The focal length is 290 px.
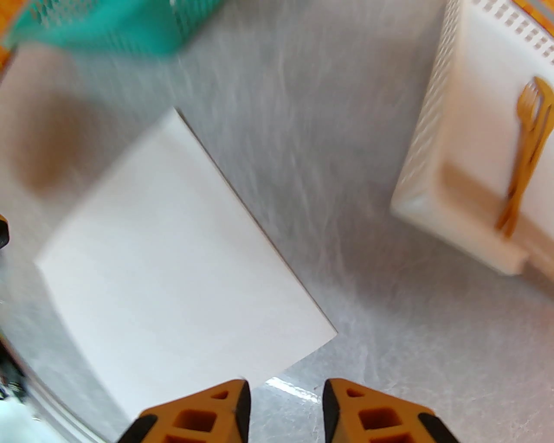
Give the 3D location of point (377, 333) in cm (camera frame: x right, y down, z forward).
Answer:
(6.7, 6.6, 18.5)

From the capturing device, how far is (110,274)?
0.653ft

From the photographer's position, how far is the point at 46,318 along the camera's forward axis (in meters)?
0.206

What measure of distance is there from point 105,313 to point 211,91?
0.642ft

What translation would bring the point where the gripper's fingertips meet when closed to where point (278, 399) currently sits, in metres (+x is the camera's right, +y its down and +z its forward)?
(-0.003, 0.070, 0.099)

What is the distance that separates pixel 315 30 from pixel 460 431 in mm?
377

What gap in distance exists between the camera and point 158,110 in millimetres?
200

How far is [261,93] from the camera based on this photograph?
194 mm

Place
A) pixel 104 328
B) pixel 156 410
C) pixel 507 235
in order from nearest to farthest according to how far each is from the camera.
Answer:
pixel 156 410
pixel 507 235
pixel 104 328

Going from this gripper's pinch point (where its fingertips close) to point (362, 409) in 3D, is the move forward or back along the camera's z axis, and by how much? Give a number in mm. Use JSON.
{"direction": "back", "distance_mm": 23}

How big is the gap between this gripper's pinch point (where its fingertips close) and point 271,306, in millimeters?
101

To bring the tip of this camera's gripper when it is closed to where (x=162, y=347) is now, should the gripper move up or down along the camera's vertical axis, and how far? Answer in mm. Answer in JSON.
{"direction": "down", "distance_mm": 34}

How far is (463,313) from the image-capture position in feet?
0.590

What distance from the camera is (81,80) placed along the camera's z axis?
0.685ft

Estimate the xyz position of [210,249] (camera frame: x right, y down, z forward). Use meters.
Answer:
(-0.047, 0.008, 0.194)

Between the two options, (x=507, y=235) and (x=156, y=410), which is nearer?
(x=156, y=410)

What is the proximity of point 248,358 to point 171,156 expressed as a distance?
155mm

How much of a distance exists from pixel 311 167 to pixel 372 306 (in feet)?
0.334

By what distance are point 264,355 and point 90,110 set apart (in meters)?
0.263

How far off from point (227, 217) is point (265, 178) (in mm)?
37

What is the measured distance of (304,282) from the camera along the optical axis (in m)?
0.189

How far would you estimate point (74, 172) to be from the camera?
205mm

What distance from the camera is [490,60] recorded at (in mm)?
177

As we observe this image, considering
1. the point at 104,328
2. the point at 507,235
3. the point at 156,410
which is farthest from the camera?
the point at 104,328

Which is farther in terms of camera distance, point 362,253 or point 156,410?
point 362,253

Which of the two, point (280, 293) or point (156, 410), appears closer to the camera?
point (156, 410)

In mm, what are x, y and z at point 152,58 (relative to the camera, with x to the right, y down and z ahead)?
(-115, -160, 201)
